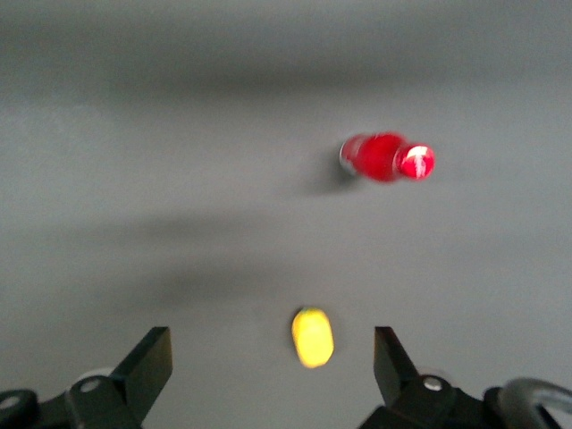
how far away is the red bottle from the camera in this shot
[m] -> 0.302 metres
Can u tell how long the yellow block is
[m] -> 0.079 metres
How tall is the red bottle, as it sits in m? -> 0.187 metres
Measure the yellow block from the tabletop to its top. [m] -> 0.037 metres
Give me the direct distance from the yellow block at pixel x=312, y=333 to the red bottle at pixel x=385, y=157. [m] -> 0.263 metres
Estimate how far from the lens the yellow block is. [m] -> 0.454 metres
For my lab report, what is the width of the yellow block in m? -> 0.052 metres
